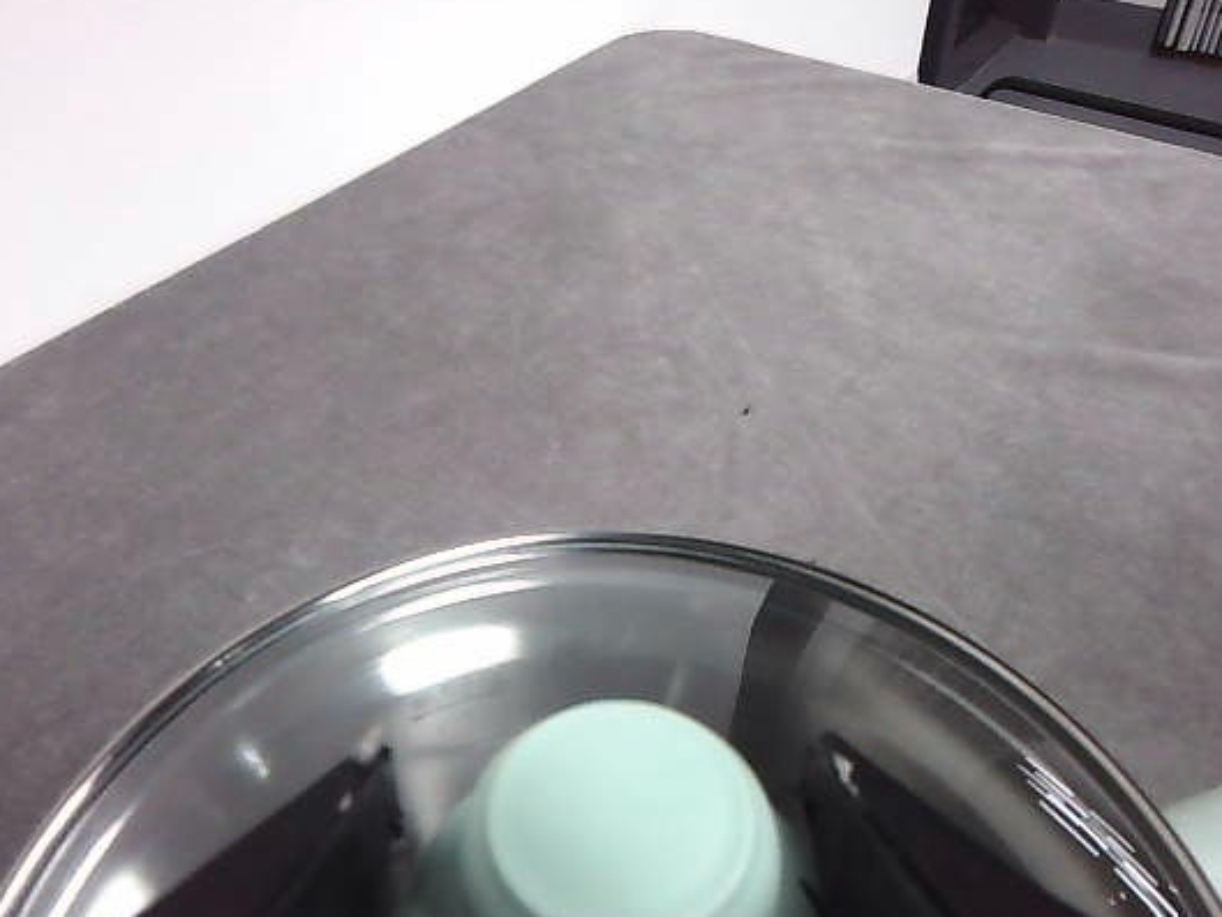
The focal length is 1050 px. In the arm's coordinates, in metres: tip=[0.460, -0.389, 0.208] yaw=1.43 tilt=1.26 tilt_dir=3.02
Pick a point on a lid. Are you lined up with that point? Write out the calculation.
Lid: at (306, 703)
Spot straight below the gripper: (610, 772)
Error right in the image ≈ -0.049 m
Error up in the image ≈ 0.035 m
Image right, in the arm's axes = (cos(yaw), sin(yaw)) = (cos(1.43), sin(1.43)) = (0.140, 0.990)
Image up, in the arm's axes = (-sin(yaw), cos(yaw)) = (-0.990, 0.140)
Move = error right * image right + error up * image up = -0.049 * (0.140, 0.990) + 0.035 * (-0.990, 0.140) = (-0.042, -0.044) m
Target = tip + move = (0.460, -0.389) + (-0.042, -0.044) = (0.418, -0.433) m
Length of the move = sqrt((-0.042)^2 + (-0.044)^2) = 0.061 m
Lined up (within 0.02 m)? 0.061 >= 0.02, so no
